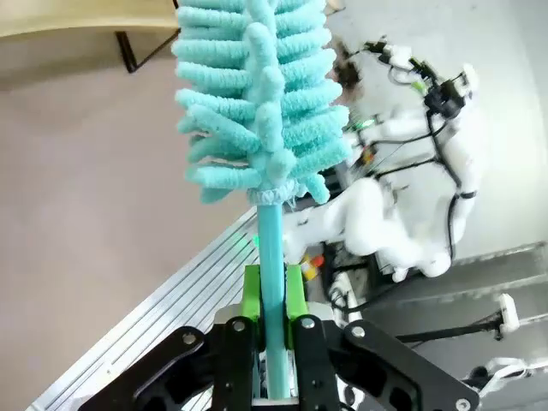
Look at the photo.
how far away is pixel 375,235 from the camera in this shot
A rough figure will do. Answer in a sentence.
Pixel 375,235 sits about 85 centimeters away.
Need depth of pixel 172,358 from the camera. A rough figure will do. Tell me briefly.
9 centimeters from the camera.
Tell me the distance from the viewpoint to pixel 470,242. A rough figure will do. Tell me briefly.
Maybe 340 centimeters.
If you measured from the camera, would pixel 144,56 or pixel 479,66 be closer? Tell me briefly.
Going with pixel 144,56.
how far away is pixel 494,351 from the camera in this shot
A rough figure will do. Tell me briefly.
Roughly 221 centimeters.
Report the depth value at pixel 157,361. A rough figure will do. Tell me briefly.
Roughly 9 centimeters.
